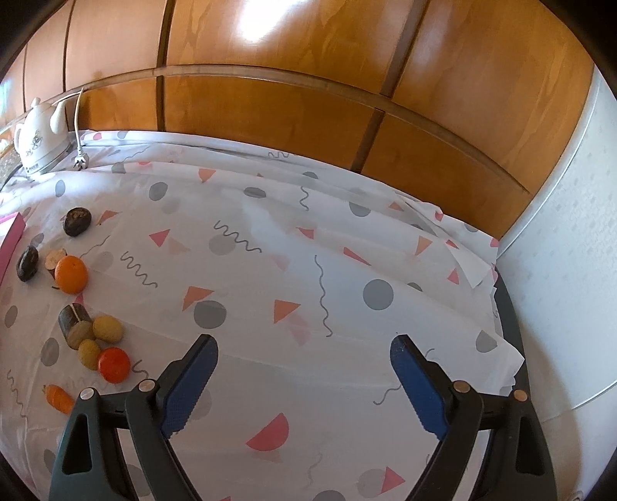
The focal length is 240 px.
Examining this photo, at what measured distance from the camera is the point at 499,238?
40.5 centimetres

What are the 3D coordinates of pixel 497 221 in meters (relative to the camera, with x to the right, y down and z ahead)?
(0.417, -0.102, 0.376)

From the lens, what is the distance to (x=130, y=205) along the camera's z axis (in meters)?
0.250

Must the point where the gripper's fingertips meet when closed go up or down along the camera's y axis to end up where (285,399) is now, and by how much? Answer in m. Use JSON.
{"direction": "down", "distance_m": 0.068}

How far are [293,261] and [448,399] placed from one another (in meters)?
0.207

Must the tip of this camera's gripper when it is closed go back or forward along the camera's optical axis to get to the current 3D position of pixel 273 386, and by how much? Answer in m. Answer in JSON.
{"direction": "forward", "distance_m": 0.044}

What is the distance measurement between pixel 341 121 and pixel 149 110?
365mm

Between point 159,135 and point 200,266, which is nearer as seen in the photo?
point 200,266

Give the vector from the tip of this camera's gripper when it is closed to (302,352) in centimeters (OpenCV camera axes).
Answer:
(-0.2, 3.6, 6.8)

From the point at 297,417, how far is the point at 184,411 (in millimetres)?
120

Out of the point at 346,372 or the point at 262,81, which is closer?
the point at 346,372

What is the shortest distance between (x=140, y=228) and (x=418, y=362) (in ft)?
0.989

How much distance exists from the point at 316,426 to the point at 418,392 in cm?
11.9

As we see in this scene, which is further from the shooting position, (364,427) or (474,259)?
(474,259)

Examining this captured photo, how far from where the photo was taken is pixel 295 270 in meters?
0.249

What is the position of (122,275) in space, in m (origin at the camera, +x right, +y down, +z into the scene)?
(-0.188, 0.007, 0.195)

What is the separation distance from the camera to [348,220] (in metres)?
0.288

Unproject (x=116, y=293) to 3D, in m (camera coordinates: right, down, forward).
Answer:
(-0.186, 0.024, 0.181)

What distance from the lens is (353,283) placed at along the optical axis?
0.230 m

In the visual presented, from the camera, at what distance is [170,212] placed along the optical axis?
0.854ft

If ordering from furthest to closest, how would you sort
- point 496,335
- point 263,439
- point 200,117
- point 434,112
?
point 200,117 → point 434,112 → point 496,335 → point 263,439

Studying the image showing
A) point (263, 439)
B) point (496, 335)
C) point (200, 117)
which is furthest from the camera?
point (200, 117)

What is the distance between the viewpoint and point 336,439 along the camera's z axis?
0.154 m

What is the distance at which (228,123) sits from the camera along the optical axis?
33.5cm

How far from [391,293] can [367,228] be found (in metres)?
0.104

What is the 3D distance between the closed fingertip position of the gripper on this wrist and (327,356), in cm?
8.4

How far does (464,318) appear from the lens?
202mm
